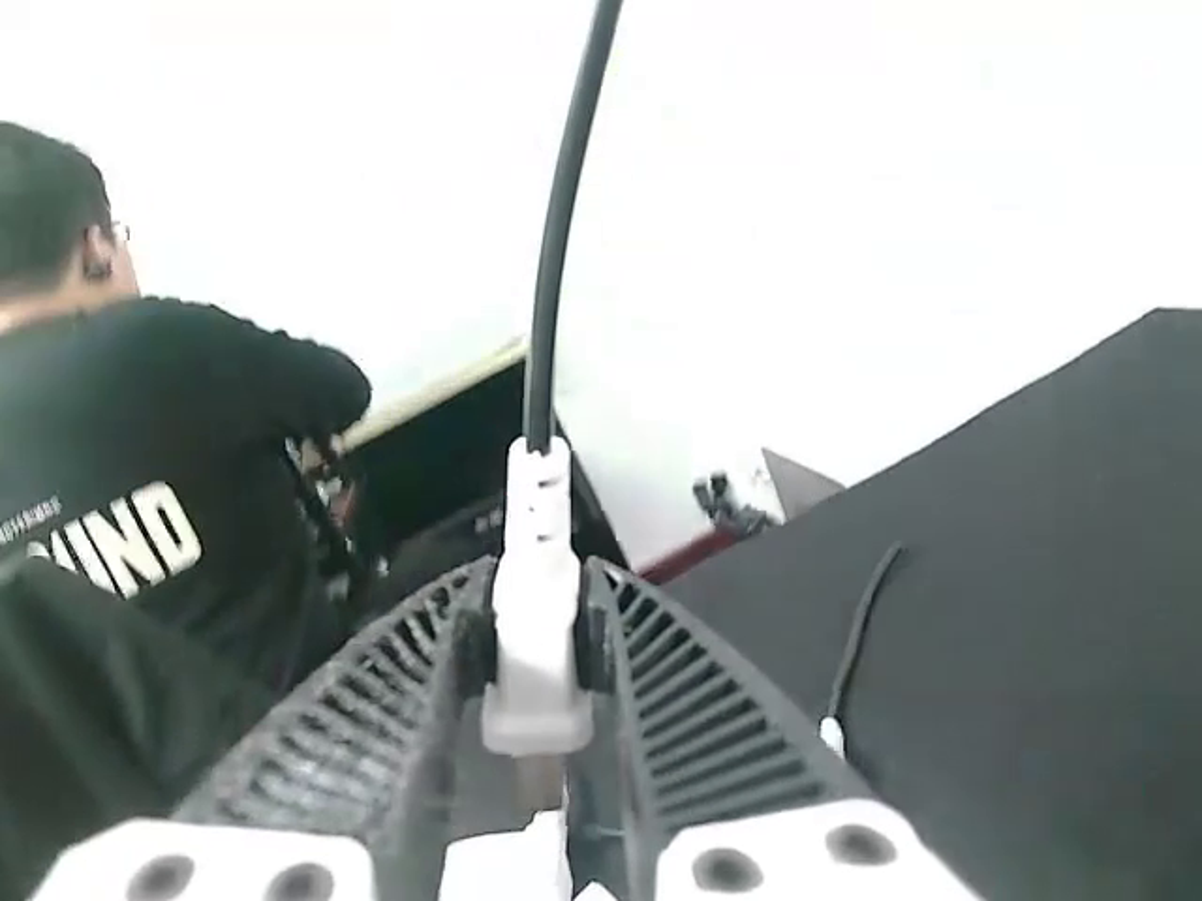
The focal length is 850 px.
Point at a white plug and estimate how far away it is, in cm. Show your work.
Location: (536, 712)
Edge pixels: (493, 596), (579, 596)
Apparent size = 579 - 493 = 86 px
Actual size ~ 1.2 cm
Depth = focal length * actual size / apparent size = 850 * 1.2 / 86 = 11.9 cm
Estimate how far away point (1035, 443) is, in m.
0.44
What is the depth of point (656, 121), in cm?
114.0
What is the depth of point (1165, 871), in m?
0.24
